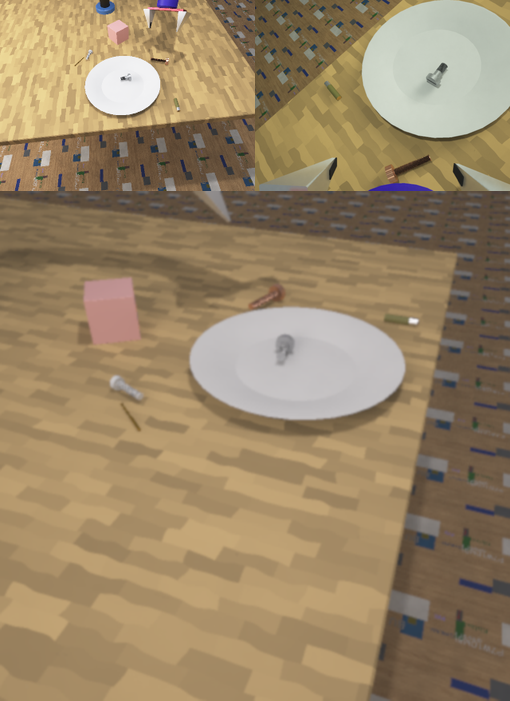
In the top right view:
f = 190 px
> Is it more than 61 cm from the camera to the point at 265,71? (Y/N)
Y.
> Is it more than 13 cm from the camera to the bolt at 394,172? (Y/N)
Y.
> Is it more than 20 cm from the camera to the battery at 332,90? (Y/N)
Y.
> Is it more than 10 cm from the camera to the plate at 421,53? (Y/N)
Y.
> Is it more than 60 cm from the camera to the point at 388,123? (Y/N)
N.
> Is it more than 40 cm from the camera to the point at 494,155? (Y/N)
N.
